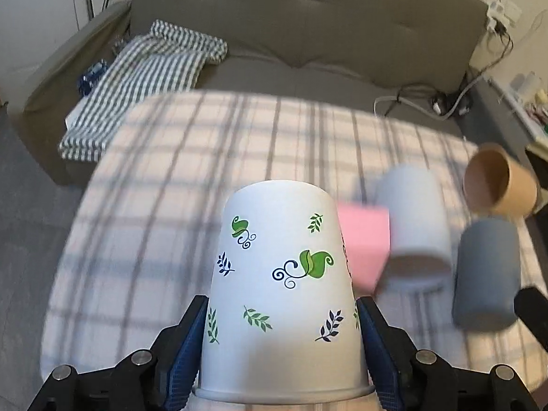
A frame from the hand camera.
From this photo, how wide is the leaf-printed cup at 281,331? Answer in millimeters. 49 millimeters
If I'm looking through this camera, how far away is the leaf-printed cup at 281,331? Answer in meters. 0.079 meters
